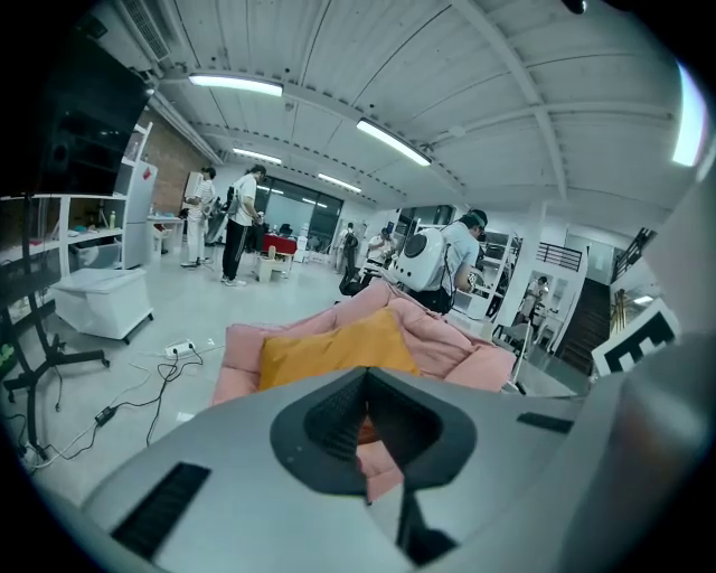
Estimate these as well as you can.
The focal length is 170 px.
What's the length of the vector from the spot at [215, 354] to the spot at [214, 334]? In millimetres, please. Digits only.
259
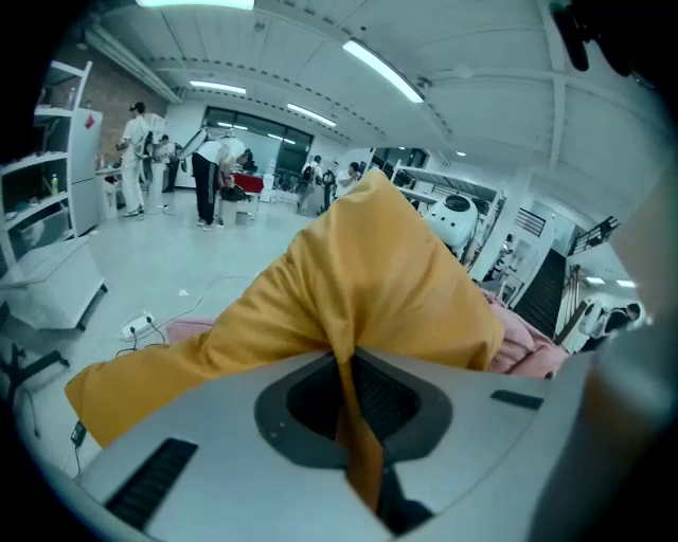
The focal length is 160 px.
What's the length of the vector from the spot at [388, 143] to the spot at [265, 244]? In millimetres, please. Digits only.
4234
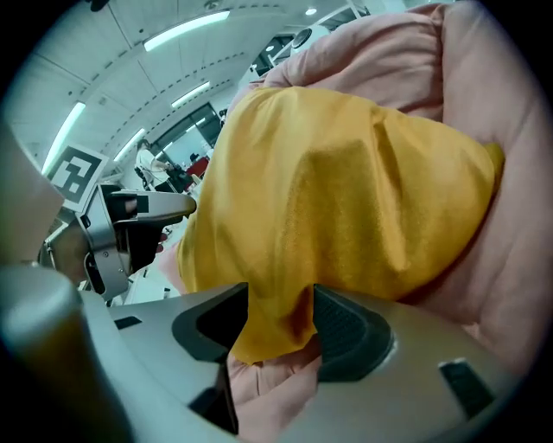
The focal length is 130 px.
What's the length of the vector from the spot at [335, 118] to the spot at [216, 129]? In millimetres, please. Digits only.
5805
